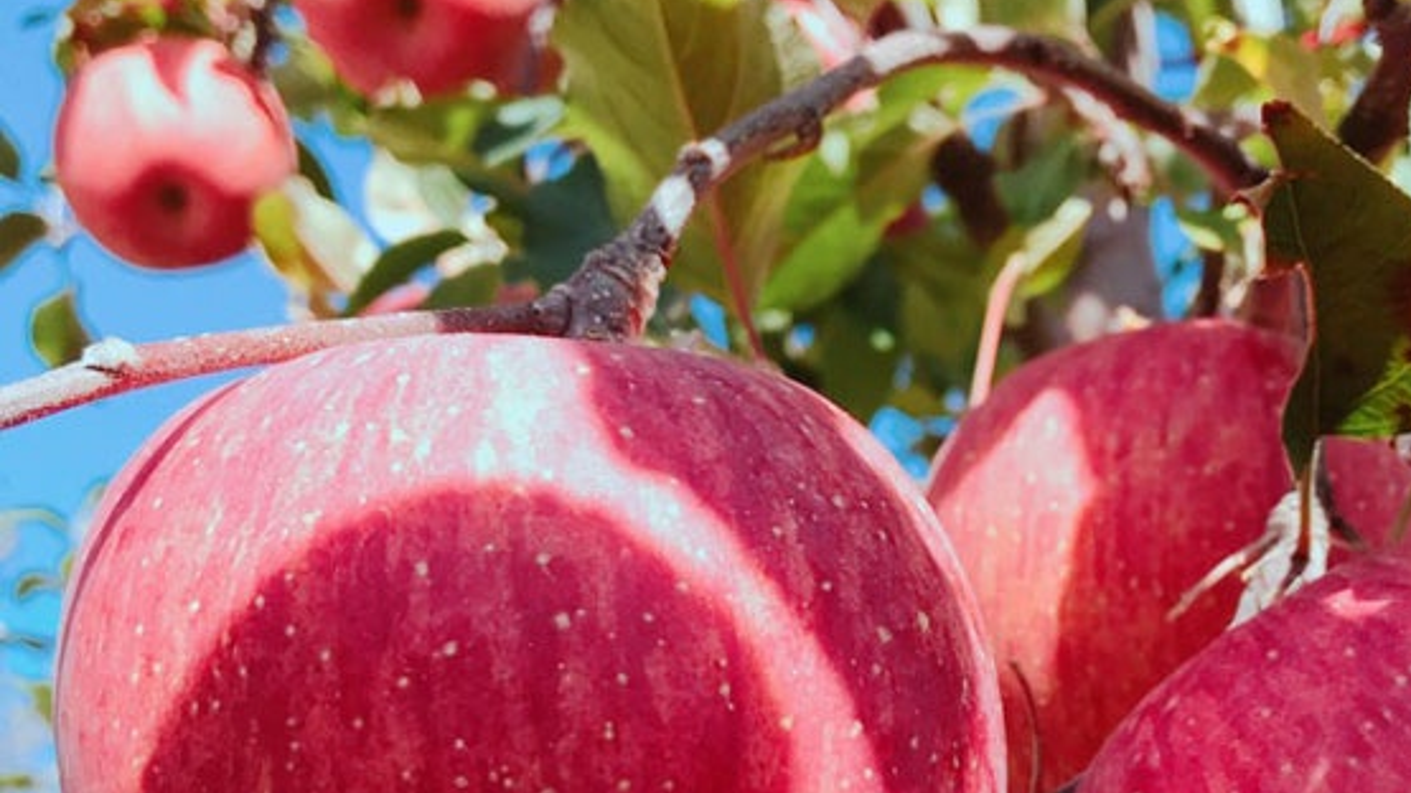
Q1. Roughly how far is the apple on branch at column 535, row 771 from the spot at column 1361, row 779 in the actual scene? Round it.
A1. 3 in

Q2. Which is nearer to the camera, would you say: the apple on branch at column 535, row 771 or the red-tinged leaf at column 1366, row 293?
A2. the apple on branch

Q3. how much behind the spot at column 372, row 718 is the spot at column 1369, row 379
Round it.
A3. 2 in

